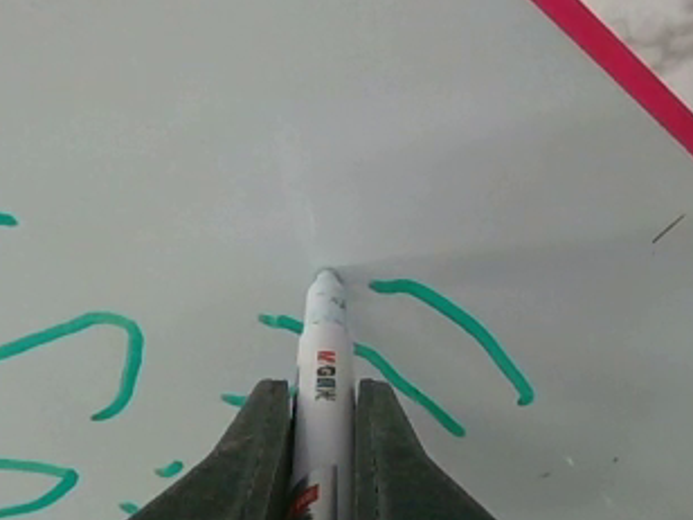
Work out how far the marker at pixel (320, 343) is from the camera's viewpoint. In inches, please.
Roughly 5.9 in from the viewpoint.

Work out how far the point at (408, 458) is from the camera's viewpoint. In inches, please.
Roughly 4.1 in from the viewpoint.

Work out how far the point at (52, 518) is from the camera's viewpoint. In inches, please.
Roughly 8.3 in from the viewpoint.

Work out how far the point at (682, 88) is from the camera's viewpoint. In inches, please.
Roughly 11.6 in from the viewpoint.

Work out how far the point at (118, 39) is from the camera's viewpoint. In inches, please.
Roughly 6.1 in from the viewpoint.

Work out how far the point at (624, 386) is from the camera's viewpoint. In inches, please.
Roughly 8.1 in from the viewpoint.

